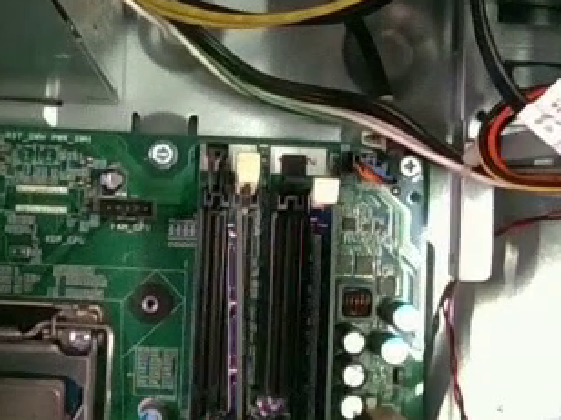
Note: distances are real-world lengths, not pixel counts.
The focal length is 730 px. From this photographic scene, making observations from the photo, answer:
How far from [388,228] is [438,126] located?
0.037 meters

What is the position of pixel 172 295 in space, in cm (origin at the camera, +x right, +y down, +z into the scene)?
(-3.2, 2.5, 21.1)

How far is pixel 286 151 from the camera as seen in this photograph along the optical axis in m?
0.214

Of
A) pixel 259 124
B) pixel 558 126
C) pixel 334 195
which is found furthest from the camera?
pixel 259 124

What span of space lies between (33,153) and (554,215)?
0.162 m

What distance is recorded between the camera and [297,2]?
0.736 ft

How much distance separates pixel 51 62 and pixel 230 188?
0.073 metres

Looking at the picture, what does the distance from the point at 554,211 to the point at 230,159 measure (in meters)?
0.106

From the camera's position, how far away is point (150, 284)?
20.9 cm

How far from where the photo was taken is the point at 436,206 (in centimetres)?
22.9

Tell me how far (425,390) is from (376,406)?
27mm

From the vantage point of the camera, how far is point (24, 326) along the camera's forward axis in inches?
7.96

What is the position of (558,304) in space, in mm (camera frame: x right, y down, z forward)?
(88, 30, 243)

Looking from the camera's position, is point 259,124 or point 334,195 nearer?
point 334,195

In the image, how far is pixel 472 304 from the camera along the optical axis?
0.237m

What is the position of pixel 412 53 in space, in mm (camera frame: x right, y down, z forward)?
(41, -49, 229)

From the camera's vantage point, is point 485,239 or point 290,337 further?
point 485,239

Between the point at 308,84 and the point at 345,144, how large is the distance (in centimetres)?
2.3

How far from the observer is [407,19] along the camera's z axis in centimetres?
22.9

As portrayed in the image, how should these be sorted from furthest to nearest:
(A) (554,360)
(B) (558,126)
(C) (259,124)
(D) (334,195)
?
(A) (554,360) > (C) (259,124) > (D) (334,195) > (B) (558,126)

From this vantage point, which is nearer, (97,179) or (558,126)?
(558,126)

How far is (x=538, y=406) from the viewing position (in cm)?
24.1

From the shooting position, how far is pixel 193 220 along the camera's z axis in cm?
21.1
